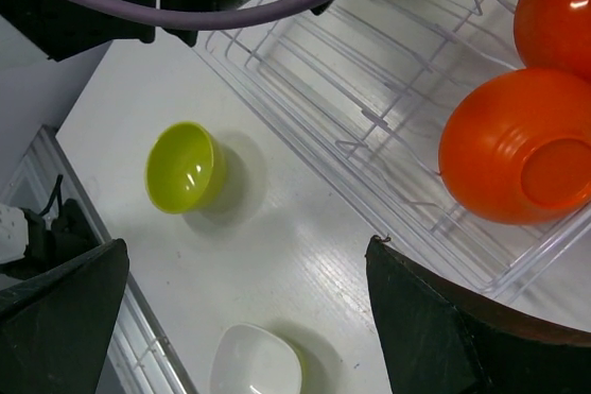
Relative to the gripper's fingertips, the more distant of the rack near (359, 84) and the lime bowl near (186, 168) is the lime bowl.
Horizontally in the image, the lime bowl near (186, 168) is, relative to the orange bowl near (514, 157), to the left.
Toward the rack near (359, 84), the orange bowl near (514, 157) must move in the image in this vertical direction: up.
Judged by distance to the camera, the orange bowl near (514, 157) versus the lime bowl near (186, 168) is closer.
